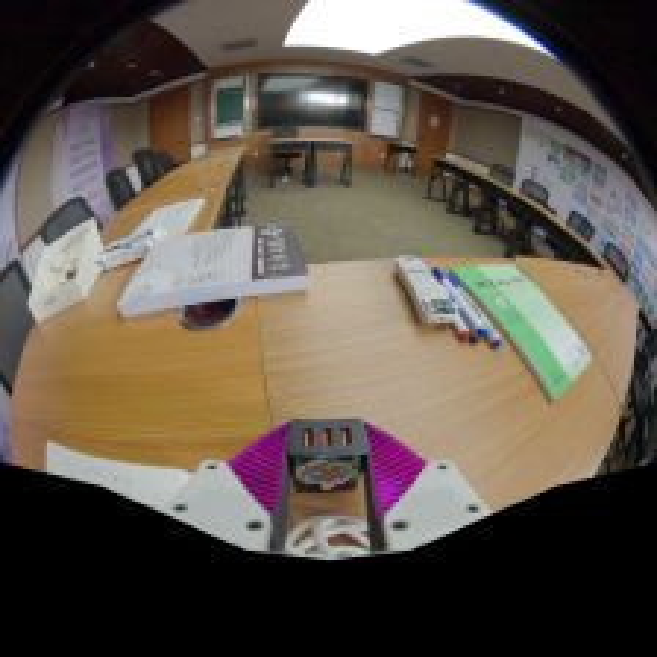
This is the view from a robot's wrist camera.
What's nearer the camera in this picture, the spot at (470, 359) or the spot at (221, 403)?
The spot at (221, 403).
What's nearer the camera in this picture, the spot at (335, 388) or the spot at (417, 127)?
The spot at (335, 388).
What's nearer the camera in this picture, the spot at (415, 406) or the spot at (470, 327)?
The spot at (415, 406).
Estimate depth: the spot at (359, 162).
Around 481.1 cm.
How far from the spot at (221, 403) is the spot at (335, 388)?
Around 11.0 cm.
